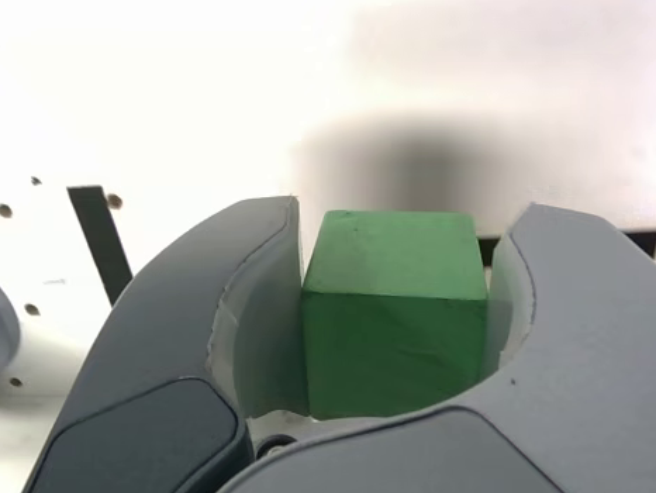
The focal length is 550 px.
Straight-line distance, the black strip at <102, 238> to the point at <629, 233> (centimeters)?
26.5 cm
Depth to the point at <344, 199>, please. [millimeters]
268 mm
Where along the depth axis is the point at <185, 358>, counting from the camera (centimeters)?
7.7 cm
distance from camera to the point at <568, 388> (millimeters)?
64 mm
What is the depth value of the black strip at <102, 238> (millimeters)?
289 mm
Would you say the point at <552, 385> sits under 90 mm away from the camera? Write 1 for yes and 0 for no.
1
